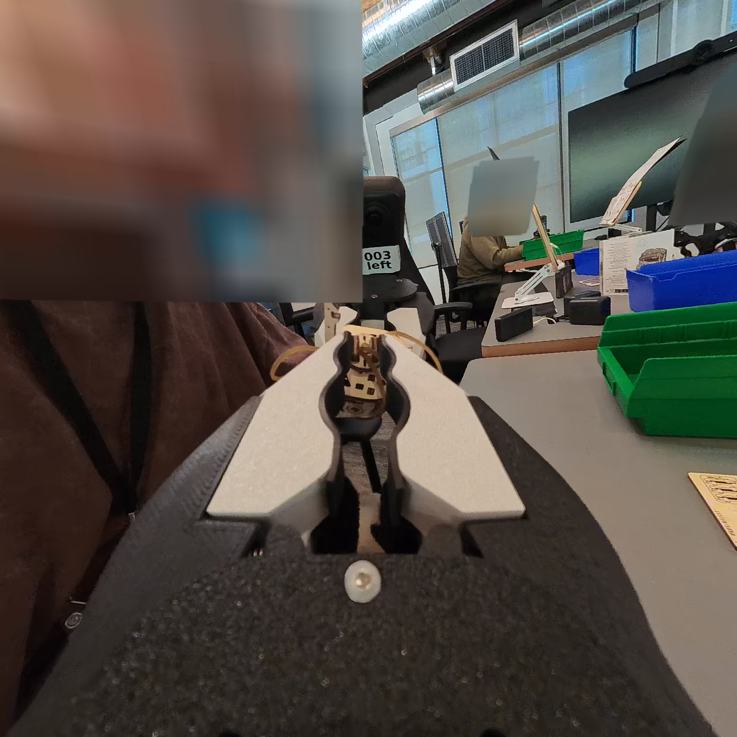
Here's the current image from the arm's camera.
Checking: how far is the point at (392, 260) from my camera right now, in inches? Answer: 11.0 inches
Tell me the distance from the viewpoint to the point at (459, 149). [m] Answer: 4.448 metres
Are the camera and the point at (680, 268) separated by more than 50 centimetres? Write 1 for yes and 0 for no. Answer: 1
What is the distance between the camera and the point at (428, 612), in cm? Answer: 4.6 centimetres
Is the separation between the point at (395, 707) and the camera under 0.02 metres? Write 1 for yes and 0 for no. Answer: 0
